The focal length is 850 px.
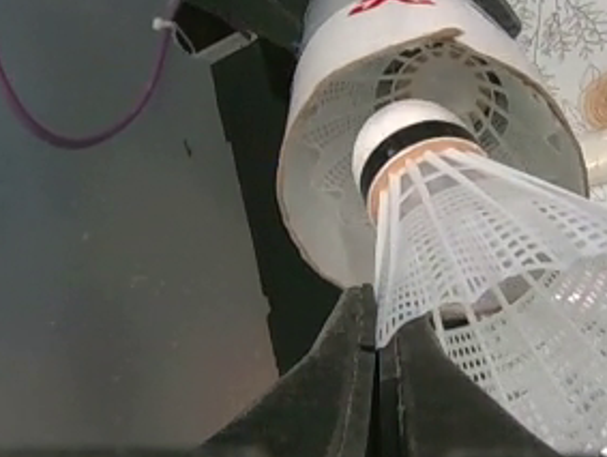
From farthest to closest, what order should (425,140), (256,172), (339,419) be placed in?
(256,172) > (425,140) > (339,419)

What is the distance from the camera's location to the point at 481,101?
0.17 m

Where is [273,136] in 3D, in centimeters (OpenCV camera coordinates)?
(-1.9, -6.0, 55.1)

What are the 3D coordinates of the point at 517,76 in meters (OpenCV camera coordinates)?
(0.043, -0.030, 0.163)

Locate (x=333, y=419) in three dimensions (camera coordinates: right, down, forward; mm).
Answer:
(3, 20, 87)

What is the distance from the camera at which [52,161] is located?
659 millimetres

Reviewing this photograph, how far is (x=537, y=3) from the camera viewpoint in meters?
0.48

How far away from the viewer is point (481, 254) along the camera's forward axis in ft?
0.44

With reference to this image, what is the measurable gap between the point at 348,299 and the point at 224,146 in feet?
1.47

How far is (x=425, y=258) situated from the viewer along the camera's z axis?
138 millimetres

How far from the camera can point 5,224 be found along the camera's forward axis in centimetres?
66.9

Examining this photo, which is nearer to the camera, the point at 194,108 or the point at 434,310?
the point at 434,310

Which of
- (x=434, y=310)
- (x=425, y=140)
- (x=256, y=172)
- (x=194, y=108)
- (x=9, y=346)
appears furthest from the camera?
(x=9, y=346)

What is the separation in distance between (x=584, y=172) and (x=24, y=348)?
1.733 feet

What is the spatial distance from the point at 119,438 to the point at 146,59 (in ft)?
0.88

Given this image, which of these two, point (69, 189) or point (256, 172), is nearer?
point (256, 172)

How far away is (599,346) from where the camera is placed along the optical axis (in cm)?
15.1

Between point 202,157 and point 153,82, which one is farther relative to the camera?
point 153,82

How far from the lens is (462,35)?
164 millimetres

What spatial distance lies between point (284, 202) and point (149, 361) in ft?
1.32

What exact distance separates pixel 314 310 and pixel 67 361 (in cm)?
19.8

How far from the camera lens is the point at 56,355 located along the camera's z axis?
0.61 metres

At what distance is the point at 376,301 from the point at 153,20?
0.55 metres
